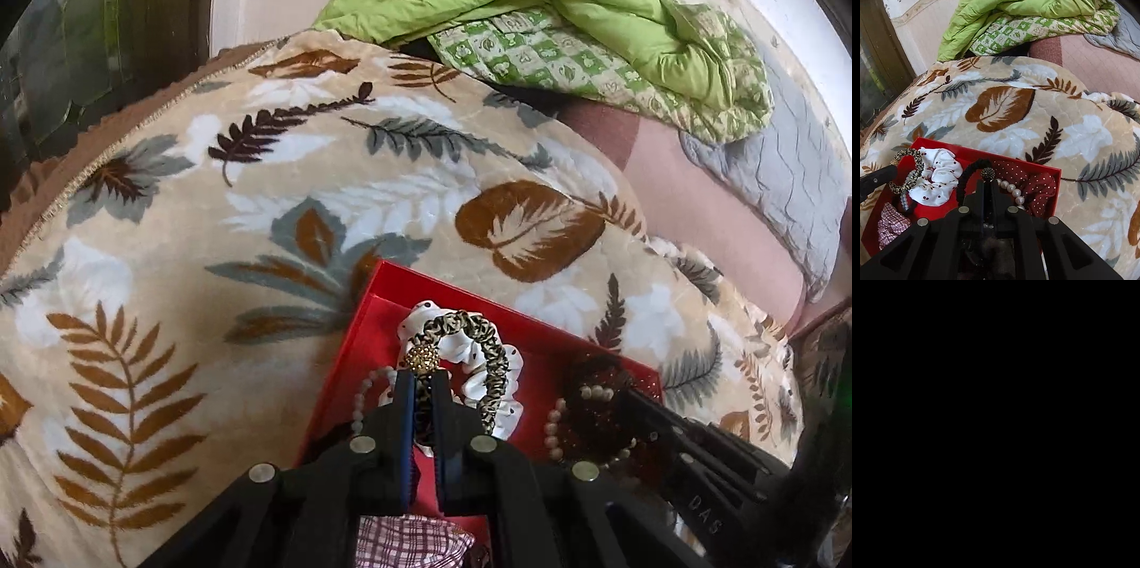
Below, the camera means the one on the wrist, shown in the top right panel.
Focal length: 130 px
<question>Using depth, how far is the white scrunchie at <938, 183> from the red box at <1057, 189>?
A. 30.2 cm
B. 14.7 cm</question>
<answer>B</answer>
<question>which is nearer, the white scrunchie at <938, 183> or the red box at <1057, 189>
A. the red box
B. the white scrunchie</question>
<answer>A</answer>
<question>The dotted maroon scrunchie at <1030, 183> is how far from the camera?
A. 25.5 cm
B. 13.3 cm</question>
<answer>B</answer>
